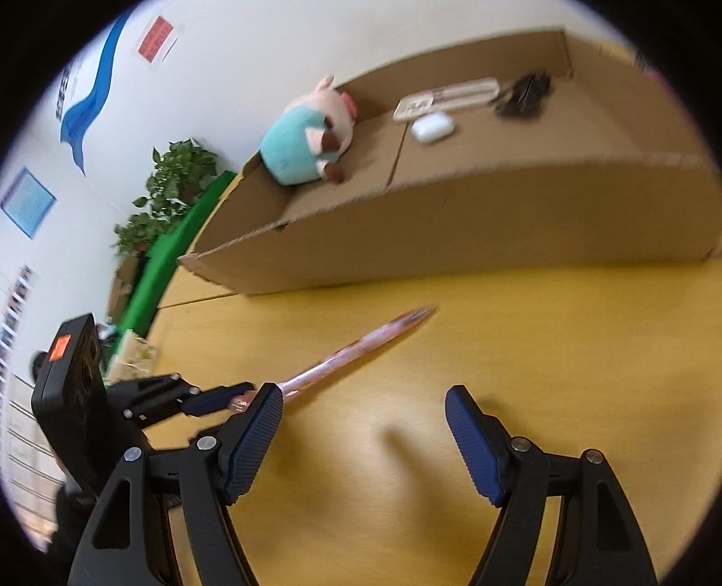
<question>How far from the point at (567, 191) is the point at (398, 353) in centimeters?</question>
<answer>12.6</answer>
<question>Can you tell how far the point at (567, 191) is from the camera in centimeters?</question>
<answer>7.9</answer>
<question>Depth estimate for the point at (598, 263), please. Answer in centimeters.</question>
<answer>11.7</answer>
